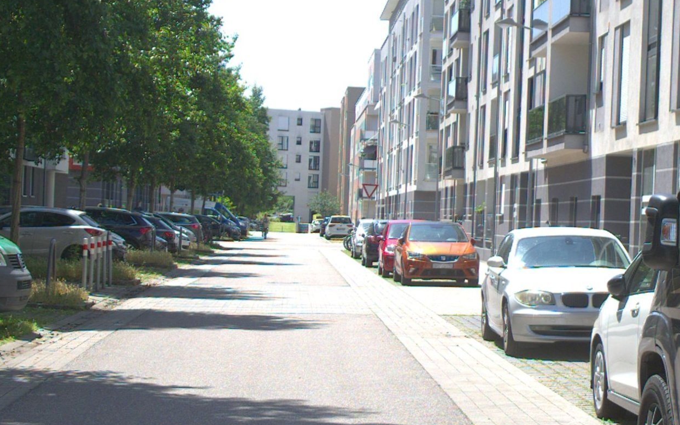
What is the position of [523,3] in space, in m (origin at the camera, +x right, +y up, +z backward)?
(6.30, 7.14, -64.32)

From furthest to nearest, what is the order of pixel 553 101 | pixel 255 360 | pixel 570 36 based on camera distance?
pixel 553 101
pixel 570 36
pixel 255 360

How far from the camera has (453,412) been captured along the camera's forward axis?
14405 mm

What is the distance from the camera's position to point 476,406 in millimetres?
14958

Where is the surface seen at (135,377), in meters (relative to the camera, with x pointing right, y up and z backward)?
(-1.87, -1.50, -17.18)

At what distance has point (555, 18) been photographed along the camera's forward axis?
54811 mm

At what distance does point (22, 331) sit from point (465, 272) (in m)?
20.1

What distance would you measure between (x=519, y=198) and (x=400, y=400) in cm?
4924

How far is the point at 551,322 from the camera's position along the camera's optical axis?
20.2 m

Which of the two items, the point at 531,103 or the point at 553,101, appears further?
the point at 531,103

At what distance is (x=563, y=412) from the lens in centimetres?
1465

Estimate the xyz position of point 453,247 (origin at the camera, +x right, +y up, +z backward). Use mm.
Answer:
(2519, -758, -41401)

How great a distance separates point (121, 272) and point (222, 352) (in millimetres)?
16356

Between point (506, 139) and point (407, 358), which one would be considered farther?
point (506, 139)

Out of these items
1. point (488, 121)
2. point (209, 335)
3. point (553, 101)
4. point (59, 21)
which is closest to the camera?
point (209, 335)

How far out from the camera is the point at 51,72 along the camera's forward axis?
3166cm

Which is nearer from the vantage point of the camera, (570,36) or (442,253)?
(442,253)

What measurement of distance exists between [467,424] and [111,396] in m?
3.35

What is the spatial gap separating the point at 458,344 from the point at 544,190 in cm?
3305

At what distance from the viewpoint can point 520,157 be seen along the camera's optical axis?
207 feet

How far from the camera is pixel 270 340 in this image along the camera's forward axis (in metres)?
22.0

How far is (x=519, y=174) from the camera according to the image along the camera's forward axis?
64.2 metres

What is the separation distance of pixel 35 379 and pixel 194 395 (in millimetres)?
2015
